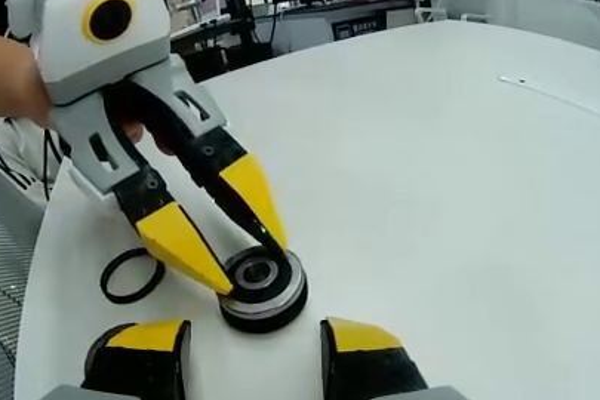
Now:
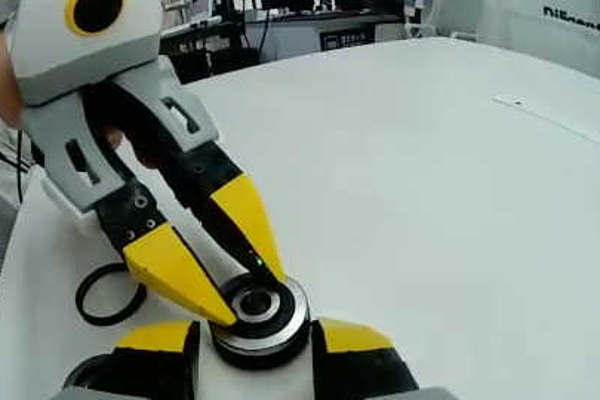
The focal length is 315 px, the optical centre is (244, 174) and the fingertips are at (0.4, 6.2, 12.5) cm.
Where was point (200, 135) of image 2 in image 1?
[210, 122]
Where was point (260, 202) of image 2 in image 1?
[263, 178]
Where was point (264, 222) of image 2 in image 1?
[267, 196]
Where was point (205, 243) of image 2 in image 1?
[216, 217]
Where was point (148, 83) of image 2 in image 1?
[162, 80]
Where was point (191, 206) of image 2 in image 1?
[205, 185]
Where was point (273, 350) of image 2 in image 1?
[272, 313]
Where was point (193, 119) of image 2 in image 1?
[203, 108]
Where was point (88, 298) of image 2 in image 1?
[112, 280]
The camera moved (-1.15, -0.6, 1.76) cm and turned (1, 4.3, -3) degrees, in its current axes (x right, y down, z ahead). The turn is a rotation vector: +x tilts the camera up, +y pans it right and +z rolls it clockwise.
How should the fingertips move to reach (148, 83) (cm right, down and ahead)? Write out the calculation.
Same point in image 1: (162, 80)
Lens distortion: too large to triangulate
Depth ≈ 14.4 cm
Right of the camera ≈ -4.7 cm
Down from the camera ≈ -4.4 cm
Offset = (right, down, depth) − fingertips = (-4.7, -4.4, 14.4) − (0.4, 6.2, 12.5) = (-5.1, -10.6, 1.9) cm
Between the fingers? no
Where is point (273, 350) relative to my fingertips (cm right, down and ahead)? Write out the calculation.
Same point in image 1: (272, 313)
Lens distortion: significant, but it mostly cancels in the depth
Without the rotation = (272, 313) rotated by (-1, -4.3, 3) degrees = (241, 320)
Parallax in x = 241 − 273 = -32 px
Pixels from centre = 241 − 244 = -3 px
Depth = (focal length × move right − pixels from centre × move ahead) ÷ parallax = (315 × (-1.15) − (-3) × 1.76) ÷ (-32) = (-362.25 − (-5.28)) ÷ (-32) = -356.97 ÷ (-32) = 11.2 cm
Right of the camera ≈ 1.2 cm
Down from the camera ≈ 7.1 cm
Offset = (right, down, depth) − fingertips = (1.2, 7.1, 11.2) − (0.4, 6.2, 12.5) = (0.8, 0.9, -1.3) cm
Between the fingers? yes
